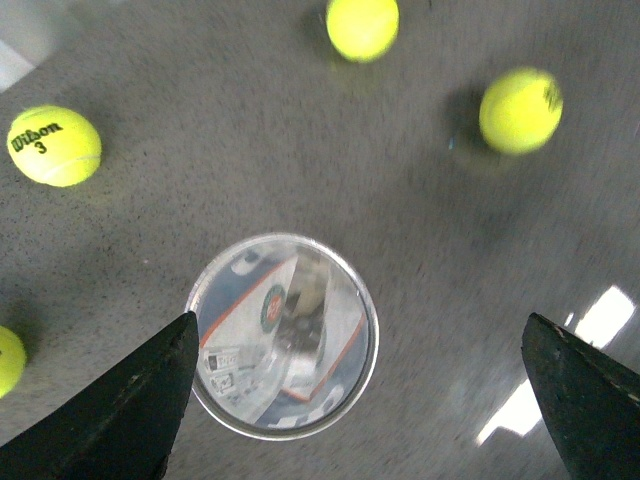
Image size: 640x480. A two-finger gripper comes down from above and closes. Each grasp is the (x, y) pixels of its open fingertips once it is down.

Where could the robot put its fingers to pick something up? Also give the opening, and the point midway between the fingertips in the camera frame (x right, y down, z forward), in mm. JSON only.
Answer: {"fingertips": [[476, 84], [550, 150]], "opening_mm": 88, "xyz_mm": [175, -116, 358]}

